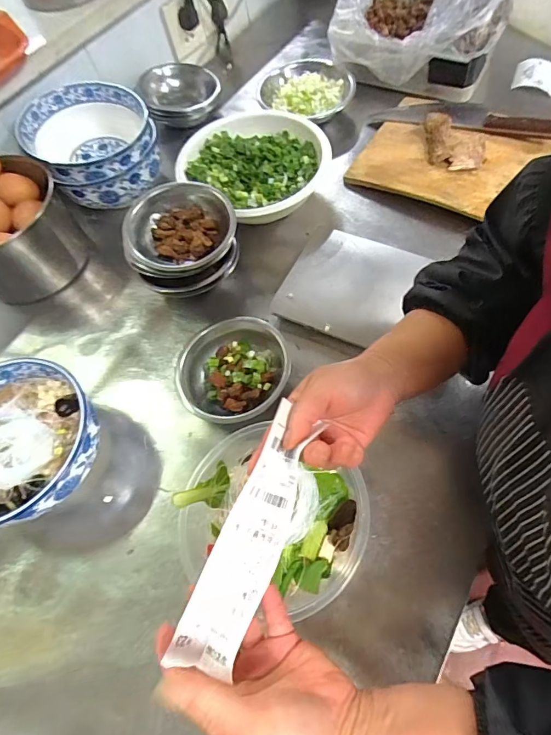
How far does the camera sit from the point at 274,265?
24.46 inches

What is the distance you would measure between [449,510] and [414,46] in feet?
2.288

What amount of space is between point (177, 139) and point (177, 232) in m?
0.338

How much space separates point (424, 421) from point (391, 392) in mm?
160

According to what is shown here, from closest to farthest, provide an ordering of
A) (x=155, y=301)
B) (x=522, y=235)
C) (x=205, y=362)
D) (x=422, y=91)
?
(x=522, y=235) → (x=205, y=362) → (x=155, y=301) → (x=422, y=91)

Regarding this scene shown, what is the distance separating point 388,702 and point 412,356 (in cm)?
23.2

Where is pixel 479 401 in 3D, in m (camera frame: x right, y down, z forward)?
(0.237, 0.038, 0.474)

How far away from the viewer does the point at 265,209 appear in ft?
1.884

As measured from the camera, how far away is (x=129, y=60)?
0.747 metres

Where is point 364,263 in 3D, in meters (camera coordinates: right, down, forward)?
(0.123, -0.142, 0.569)

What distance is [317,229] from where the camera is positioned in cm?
62.0

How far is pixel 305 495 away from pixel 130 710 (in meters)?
0.249

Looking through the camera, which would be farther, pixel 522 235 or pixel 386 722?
pixel 522 235

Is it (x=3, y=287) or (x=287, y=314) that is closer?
(x=287, y=314)

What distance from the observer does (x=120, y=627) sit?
17.92 inches

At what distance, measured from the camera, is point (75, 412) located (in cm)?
49.5

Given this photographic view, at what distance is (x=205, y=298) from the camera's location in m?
0.601

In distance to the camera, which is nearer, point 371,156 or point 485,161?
point 485,161

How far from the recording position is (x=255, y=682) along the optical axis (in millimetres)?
289

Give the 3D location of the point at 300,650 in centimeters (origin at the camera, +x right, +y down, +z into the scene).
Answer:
(1.9, 19.0, 30.0)

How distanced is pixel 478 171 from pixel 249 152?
0.343m

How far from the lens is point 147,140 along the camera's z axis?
2.118 ft

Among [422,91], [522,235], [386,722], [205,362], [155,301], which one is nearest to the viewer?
[386,722]
